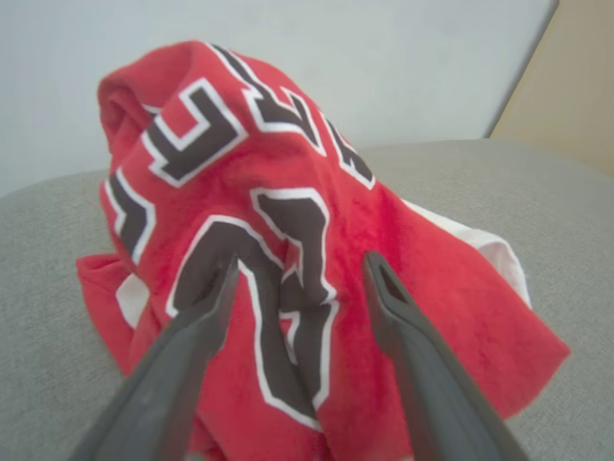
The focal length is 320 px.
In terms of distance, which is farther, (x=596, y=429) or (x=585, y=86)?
(x=585, y=86)

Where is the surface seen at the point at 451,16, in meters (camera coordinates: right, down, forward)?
(0.286, -0.425, 0.605)

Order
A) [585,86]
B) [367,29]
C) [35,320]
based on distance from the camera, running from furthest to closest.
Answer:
[585,86] > [367,29] > [35,320]

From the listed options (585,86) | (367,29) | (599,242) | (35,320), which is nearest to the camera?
(35,320)

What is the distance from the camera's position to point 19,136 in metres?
0.347

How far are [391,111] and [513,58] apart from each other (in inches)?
13.43

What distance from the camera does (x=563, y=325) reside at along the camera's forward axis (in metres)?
0.223

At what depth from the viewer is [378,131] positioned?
0.688 metres

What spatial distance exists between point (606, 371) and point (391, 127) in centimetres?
60.3

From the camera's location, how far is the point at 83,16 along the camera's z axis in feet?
1.047

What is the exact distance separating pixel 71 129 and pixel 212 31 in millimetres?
214

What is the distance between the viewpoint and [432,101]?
72.5 centimetres

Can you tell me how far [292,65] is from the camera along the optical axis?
0.492 metres

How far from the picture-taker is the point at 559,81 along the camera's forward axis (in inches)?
26.50

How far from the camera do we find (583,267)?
0.954 feet

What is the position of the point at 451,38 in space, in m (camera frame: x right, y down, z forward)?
(0.307, -0.406, 0.649)

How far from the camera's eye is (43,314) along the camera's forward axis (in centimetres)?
16.5

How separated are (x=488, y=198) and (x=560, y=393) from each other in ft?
0.769

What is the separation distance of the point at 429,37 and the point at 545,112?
347 mm

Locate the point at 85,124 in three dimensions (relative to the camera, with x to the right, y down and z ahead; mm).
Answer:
(-273, -130, 381)

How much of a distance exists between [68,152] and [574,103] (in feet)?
3.119

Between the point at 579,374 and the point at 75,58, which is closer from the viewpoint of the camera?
the point at 579,374

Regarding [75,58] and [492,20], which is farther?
[492,20]
